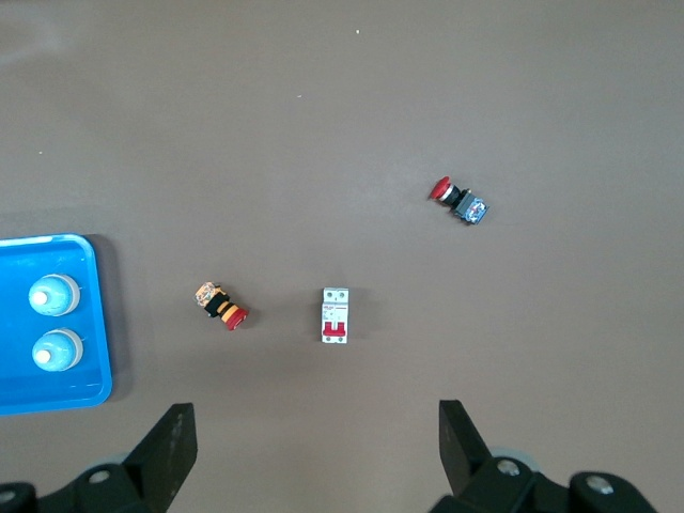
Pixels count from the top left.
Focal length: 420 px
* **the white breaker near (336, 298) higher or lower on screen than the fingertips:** Higher.
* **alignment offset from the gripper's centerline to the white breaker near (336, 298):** Right: 0.3 cm, down: 4.7 cm.
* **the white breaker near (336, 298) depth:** 58.8 cm.
